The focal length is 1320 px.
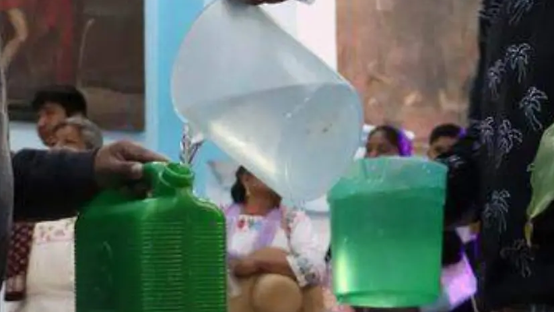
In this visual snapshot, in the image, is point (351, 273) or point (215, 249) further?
point (351, 273)

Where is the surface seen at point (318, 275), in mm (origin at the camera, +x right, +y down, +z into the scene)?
(150, 435, 4858)

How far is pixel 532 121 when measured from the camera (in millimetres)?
1528

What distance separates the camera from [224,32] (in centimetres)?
152

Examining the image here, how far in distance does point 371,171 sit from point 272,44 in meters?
0.76

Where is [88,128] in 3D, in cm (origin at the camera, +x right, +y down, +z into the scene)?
(-70, -10, 485)

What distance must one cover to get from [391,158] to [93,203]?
33.3 inches

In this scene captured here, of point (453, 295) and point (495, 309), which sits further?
point (453, 295)

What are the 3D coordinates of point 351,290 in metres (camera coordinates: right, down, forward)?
(0.13, 0.23, 2.29)

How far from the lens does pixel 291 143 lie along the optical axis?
1.57 m

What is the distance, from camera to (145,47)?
20.8 ft

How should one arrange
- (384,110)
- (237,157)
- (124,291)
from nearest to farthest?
1. (124,291)
2. (237,157)
3. (384,110)

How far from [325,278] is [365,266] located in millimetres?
2745

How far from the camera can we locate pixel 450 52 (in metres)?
8.51

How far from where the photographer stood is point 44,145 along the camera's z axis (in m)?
5.18

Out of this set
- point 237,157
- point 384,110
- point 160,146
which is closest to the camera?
point 237,157

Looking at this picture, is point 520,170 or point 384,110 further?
point 384,110

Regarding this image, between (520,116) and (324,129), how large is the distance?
228 millimetres

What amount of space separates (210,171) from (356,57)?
1.68m

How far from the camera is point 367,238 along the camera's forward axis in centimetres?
225

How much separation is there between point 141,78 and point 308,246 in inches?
68.7

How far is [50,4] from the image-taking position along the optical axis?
600 centimetres
